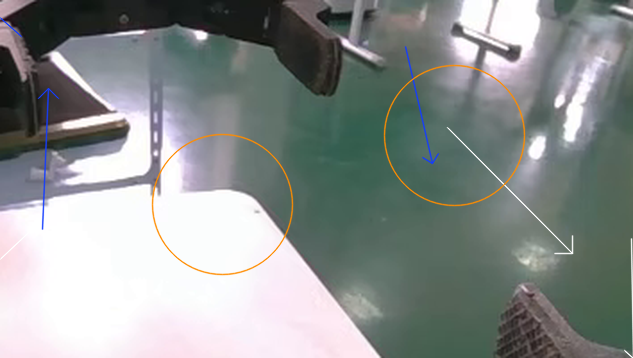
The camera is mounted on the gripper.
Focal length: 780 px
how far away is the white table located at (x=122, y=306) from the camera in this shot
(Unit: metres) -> Roughly 0.97 m from the viewpoint.
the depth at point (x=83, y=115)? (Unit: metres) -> Looks like 2.00 m.
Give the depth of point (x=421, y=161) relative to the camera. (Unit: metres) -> Roughly 3.19 m from the viewpoint.
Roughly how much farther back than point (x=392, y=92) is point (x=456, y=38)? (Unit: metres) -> Around 0.84 m, I think.
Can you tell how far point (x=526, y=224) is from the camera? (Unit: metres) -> 2.84 m.
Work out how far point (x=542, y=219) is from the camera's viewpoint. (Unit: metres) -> Estimated at 2.89 m.
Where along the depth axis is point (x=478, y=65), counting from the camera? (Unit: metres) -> It's roughly 4.30 m from the lens.
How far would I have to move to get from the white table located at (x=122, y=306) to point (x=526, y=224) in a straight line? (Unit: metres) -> Straight line: 2.10 m.
